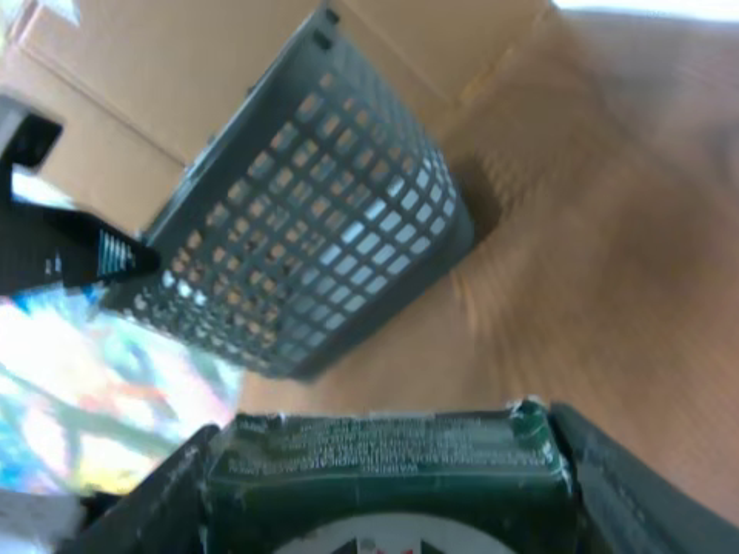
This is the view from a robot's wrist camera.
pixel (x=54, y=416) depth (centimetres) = 119.2
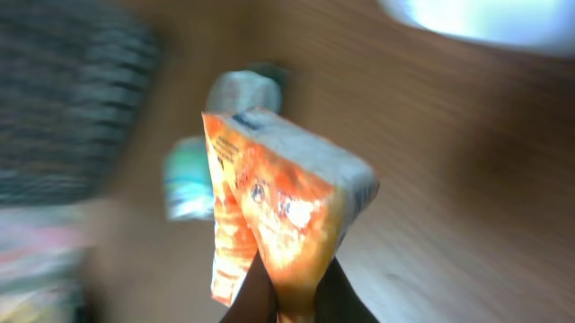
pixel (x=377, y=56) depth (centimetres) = 20.3
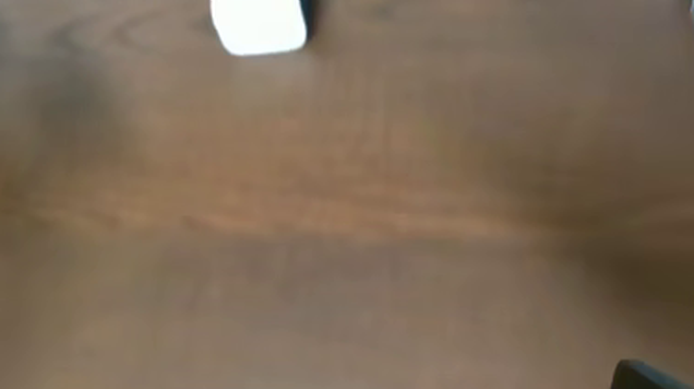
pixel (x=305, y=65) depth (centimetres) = 59.6
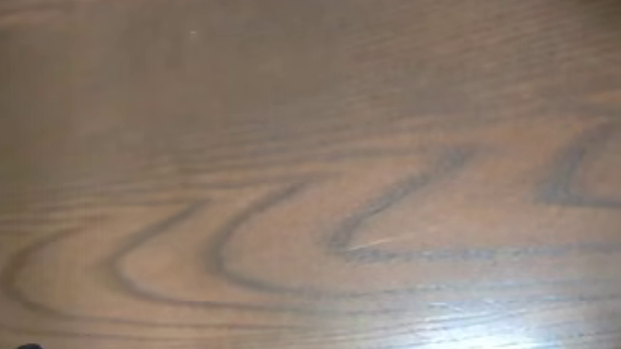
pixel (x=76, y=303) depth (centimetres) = 48.6
